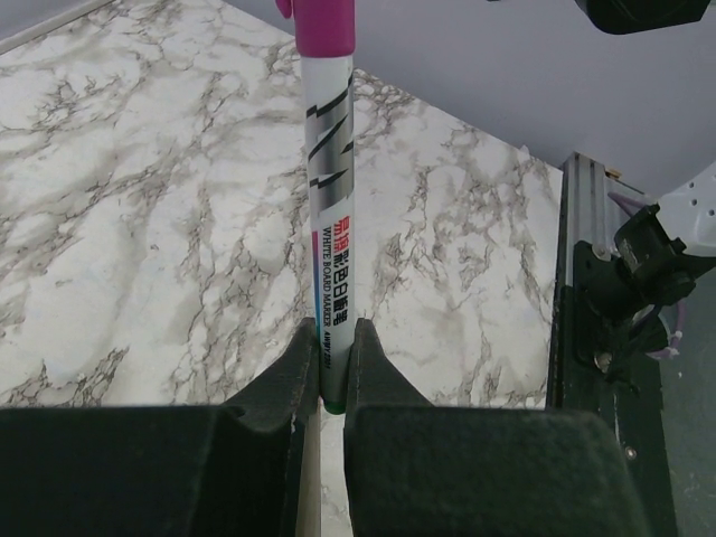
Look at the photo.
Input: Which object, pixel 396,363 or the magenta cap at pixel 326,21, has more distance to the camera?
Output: pixel 396,363
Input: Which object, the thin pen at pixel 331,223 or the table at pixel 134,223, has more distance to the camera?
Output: table
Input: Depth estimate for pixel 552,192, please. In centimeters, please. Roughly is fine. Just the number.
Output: 67
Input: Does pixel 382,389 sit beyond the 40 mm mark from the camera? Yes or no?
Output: yes
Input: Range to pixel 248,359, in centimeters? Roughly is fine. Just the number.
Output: 38
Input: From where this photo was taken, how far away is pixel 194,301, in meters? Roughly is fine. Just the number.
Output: 0.40
